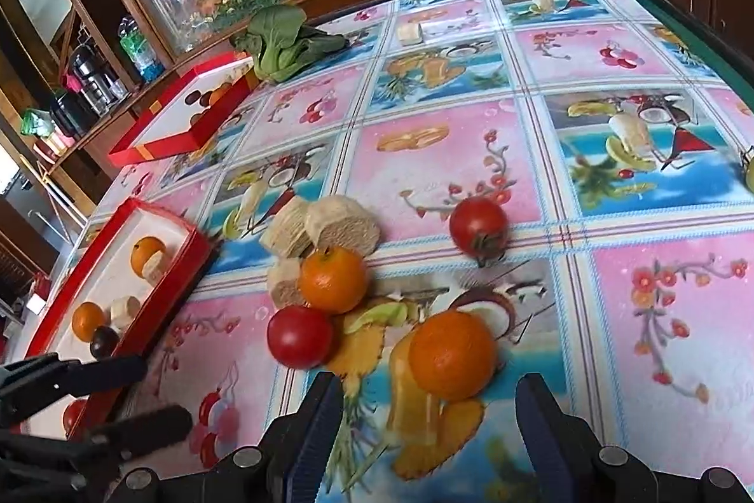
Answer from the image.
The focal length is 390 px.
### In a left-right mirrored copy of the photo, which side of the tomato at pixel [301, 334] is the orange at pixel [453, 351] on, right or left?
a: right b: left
b

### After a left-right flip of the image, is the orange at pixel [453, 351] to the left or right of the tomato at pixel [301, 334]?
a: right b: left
b

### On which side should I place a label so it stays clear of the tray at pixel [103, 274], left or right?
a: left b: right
b

